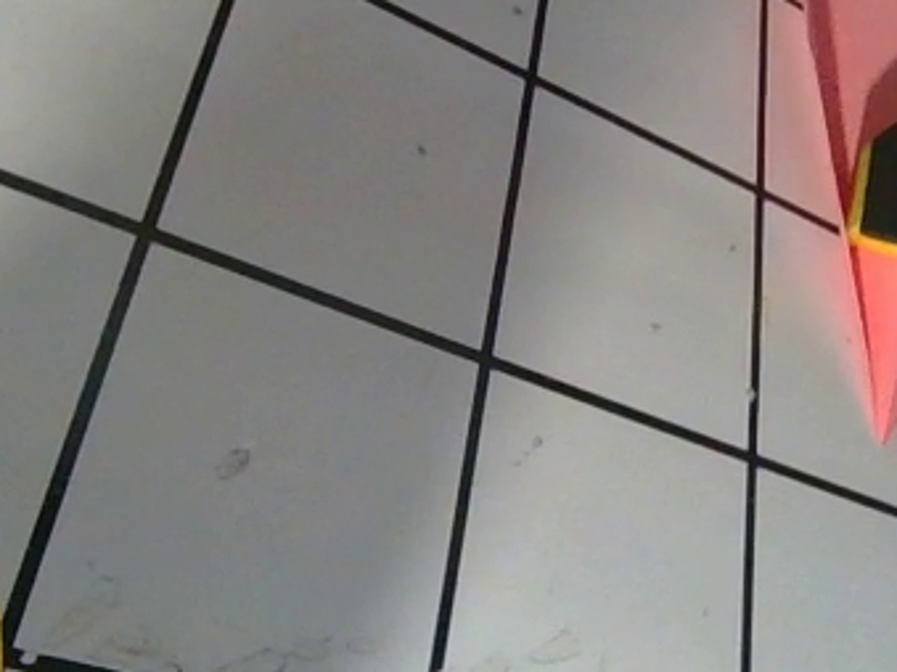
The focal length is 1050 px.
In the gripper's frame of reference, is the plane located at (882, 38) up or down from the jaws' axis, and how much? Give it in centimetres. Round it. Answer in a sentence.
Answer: The gripper's vertical error to the plane located at (882, 38), expressed in its own frame, is 4 cm down.
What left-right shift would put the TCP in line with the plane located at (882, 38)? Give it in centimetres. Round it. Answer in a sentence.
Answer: The lateral shift required before the jaws line up with the plane located at (882, 38) is 16 cm right.
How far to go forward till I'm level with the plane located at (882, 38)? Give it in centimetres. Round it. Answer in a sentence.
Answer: Counting only the direction the gripper points, the plane located at (882, 38) is ahead of the jaw tips by 33 cm.
